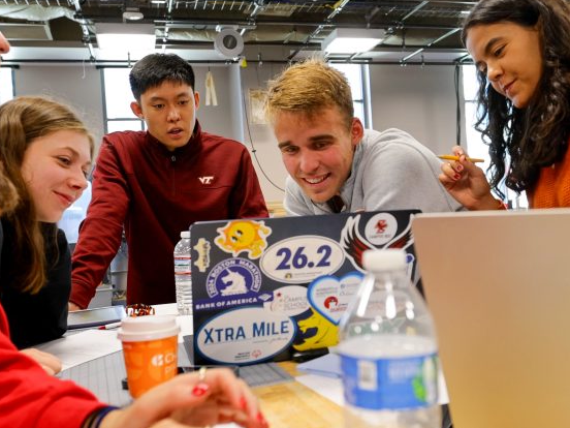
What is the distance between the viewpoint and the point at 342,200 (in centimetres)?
163

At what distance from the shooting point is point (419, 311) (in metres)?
0.67

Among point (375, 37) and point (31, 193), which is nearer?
point (31, 193)

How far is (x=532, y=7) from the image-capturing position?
1.42 metres

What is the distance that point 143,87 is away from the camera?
7.26ft

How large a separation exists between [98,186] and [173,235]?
35 cm

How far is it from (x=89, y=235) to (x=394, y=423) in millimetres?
1618

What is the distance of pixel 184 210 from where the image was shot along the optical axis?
2287 mm

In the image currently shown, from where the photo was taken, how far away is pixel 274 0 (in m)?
5.13

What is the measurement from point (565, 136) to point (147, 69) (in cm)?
153

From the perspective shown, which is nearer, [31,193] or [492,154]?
[31,193]

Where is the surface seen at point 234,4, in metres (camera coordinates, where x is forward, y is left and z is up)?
(5.90, 0.52, 2.17)

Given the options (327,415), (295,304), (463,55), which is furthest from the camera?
(463,55)

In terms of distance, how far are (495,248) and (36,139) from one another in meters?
1.24

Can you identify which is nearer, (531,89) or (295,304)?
(295,304)

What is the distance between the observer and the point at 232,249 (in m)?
1.03

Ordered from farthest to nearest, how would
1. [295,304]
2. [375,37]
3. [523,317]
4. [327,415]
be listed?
[375,37]
[295,304]
[327,415]
[523,317]

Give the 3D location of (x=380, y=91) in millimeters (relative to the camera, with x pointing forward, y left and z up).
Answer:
(7704, -1310, 1675)

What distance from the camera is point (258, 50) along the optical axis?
698cm

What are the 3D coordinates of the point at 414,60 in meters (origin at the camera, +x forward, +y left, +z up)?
(7.52, -1.74, 2.05)

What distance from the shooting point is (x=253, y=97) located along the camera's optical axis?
680 centimetres

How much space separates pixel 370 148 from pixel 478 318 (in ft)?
3.41

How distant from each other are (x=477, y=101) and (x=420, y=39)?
5573mm
